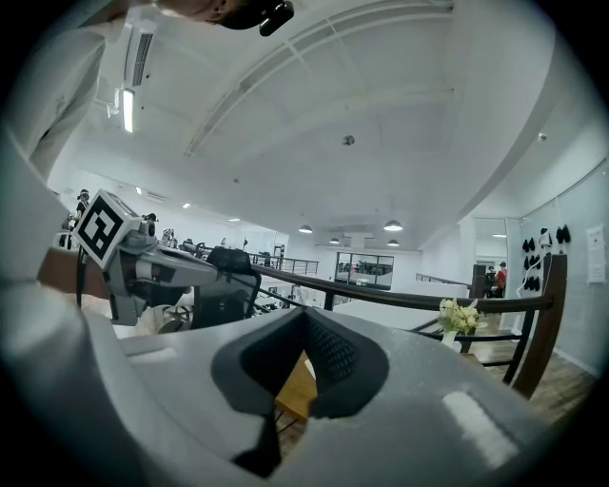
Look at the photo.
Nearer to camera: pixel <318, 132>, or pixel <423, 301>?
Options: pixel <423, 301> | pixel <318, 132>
pixel <423, 301>
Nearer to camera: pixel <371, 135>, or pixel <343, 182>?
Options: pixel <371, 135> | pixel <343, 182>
pixel <371, 135>
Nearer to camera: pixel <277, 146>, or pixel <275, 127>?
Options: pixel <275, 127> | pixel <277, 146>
pixel <275, 127>
